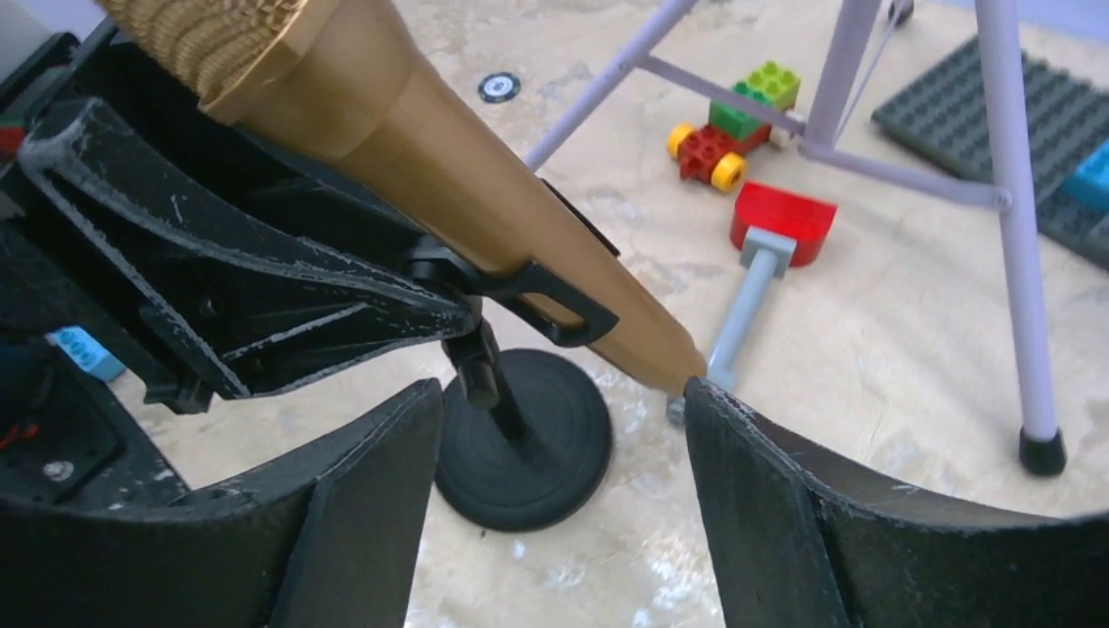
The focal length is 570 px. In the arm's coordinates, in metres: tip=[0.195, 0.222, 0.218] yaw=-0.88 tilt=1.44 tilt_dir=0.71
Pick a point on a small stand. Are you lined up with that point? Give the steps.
Small stand: at (525, 450)
Where the gripper would land if lowered vertically: (609, 583)
Error right in the image: about -0.046 m
Error up in the image: about 0.070 m
Image right, in the arm's axes = (cos(yaw), sin(yaw)) = (cos(-0.88), sin(-0.88)) = (0.637, -0.771)
Image up, in the arm's axes = (-sin(yaw), cos(yaw)) = (0.771, 0.637)
Move = error right * image right + error up * image up = -0.046 * (0.637, -0.771) + 0.070 * (0.771, 0.637) = (0.025, 0.080) m
Target = tip + move = (0.195, 0.222) + (0.025, 0.080) = (0.220, 0.302) m
Distance to move = sqrt(0.025^2 + 0.080^2) = 0.084 m
Lined up (within 0.02 m)? 0.084 >= 0.02, so no
